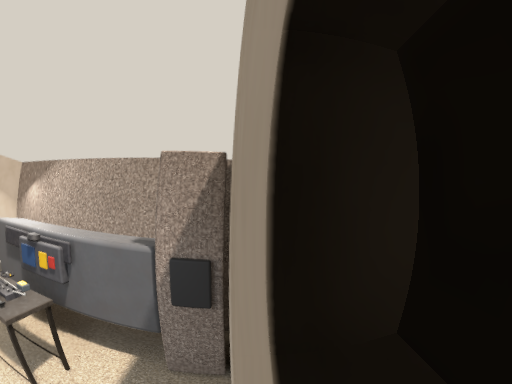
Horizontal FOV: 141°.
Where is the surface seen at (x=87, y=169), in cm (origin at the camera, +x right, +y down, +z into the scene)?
(-258.1, -34.5, 244.4)

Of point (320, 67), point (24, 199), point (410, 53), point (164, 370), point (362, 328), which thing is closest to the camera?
point (410, 53)

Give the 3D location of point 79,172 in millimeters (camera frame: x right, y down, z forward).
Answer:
(-2754, -304, 2417)

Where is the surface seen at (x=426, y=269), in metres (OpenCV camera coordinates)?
(0.075, 0.034, 0.065)

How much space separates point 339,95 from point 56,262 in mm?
2510

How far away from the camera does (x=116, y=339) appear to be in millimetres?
1702

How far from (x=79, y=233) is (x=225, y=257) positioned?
1.842 m

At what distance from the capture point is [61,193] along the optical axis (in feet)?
7.636

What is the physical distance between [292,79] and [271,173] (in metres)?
0.202

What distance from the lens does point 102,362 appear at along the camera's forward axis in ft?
3.951

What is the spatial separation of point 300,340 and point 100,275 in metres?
2.111

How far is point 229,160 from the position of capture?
2736mm

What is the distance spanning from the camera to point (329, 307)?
150 millimetres

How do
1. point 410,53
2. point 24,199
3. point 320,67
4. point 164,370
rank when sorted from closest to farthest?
point 410,53, point 320,67, point 164,370, point 24,199

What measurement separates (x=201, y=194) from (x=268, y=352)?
5.686 ft

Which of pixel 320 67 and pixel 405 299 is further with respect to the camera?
pixel 320 67

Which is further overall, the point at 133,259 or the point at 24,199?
the point at 24,199

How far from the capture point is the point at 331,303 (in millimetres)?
148

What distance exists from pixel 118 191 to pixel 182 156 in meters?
1.547

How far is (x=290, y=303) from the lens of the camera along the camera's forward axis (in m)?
0.254

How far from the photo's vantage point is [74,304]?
138.8 centimetres

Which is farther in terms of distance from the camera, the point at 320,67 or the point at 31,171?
the point at 31,171

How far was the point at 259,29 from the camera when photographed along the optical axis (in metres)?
0.032
